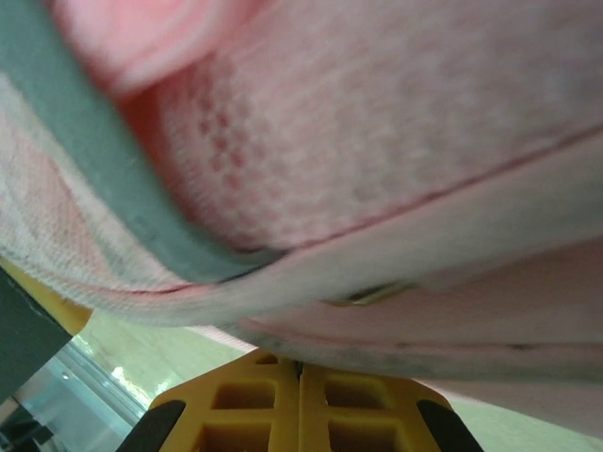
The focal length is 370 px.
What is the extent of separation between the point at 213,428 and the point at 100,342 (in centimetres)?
28.4

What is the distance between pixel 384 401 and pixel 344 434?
10 millimetres

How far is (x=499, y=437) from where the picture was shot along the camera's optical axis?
11.5 centimetres

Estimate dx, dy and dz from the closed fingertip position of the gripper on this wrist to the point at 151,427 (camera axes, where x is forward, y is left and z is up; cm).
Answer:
(-3.8, 2.3, 0.3)

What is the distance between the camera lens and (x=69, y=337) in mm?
117

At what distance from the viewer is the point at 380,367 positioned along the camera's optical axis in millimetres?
62

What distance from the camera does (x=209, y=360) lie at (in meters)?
0.20

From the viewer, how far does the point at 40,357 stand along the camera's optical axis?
0.11m

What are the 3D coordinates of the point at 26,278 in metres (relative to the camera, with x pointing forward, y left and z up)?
(0.100, 0.074, -0.015)

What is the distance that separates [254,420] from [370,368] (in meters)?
0.02

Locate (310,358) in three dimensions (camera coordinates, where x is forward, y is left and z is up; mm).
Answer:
(68, -2, -25)

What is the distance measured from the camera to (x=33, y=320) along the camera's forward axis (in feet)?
0.35

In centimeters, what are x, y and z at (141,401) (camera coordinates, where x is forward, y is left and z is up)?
(31.0, 13.3, -15.0)

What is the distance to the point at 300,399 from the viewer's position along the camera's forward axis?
0.207 feet

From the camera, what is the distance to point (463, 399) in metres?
0.12

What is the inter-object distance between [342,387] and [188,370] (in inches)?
7.03

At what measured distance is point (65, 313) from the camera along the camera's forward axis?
111 millimetres

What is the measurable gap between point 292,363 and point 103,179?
51 mm

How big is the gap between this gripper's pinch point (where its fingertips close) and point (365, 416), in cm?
3.7
